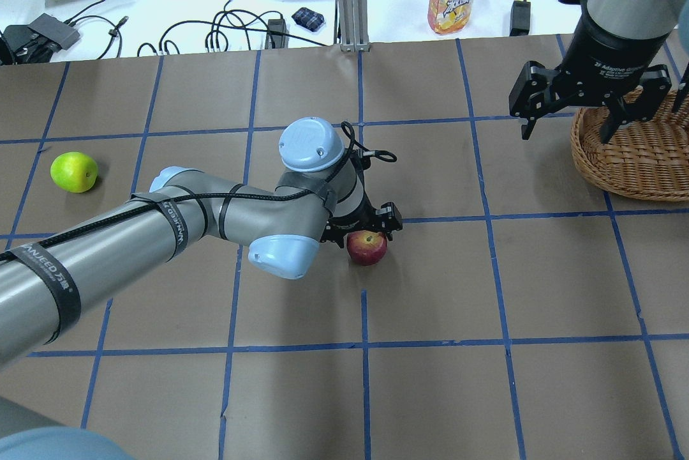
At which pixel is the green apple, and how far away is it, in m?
(75, 172), 0.895 m
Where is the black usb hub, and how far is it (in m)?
(37, 41), 1.228 m
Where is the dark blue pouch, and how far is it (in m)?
(312, 20), 1.204 m
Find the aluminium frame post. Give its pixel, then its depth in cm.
(353, 14), 97.2 cm
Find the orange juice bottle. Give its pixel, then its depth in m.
(445, 17), 1.138 m
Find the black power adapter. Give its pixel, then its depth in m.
(277, 34), 1.184 m
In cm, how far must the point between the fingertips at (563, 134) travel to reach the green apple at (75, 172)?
88.7
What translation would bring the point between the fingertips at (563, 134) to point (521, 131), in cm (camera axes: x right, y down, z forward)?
-5.4, -0.3, -0.5
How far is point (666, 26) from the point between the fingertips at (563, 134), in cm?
18.7
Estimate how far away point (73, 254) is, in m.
0.371
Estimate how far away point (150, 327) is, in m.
0.820
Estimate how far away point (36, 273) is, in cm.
34.2
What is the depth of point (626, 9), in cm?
35.7
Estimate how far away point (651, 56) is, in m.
0.397
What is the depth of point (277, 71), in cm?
105.2
